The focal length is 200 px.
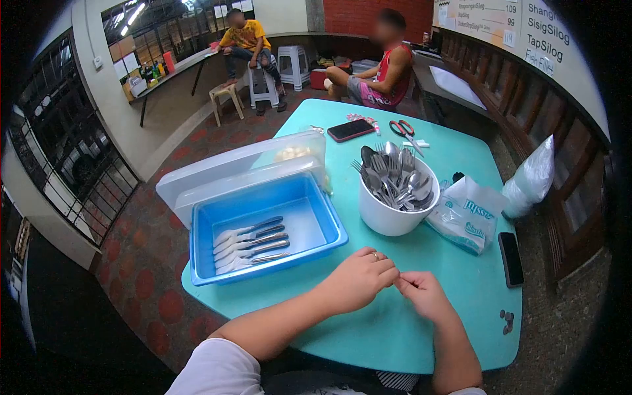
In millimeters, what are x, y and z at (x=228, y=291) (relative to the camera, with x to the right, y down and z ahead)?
(-170, 186, 373)

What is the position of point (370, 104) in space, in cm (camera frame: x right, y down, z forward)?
(41.5, -67.4, 121.9)

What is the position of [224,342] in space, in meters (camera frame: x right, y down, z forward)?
(-0.134, 0.220, 0.243)

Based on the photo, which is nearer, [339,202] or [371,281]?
[371,281]

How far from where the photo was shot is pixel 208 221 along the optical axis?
1.453ft

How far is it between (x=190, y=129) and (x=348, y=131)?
84.13 inches

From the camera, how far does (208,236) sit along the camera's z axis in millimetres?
425

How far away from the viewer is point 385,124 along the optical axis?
0.697m

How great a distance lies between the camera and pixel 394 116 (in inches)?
28.74

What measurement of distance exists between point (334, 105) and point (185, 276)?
2.718ft

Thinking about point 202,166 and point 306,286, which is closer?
point 202,166

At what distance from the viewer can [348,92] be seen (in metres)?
1.244

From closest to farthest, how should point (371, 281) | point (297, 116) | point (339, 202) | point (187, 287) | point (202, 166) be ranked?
point (371, 281) → point (202, 166) → point (187, 287) → point (339, 202) → point (297, 116)

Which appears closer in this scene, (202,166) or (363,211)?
(202,166)

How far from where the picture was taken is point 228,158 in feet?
0.961

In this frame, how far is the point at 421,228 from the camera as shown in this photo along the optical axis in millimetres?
428

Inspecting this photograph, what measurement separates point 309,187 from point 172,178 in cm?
29.7

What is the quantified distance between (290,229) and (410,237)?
28.7 centimetres

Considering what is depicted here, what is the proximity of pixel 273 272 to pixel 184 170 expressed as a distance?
0.265 metres

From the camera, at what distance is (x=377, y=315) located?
330 mm

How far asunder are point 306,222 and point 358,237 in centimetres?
12.7

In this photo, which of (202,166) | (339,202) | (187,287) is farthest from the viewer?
(339,202)

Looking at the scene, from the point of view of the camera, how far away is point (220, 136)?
6.581ft
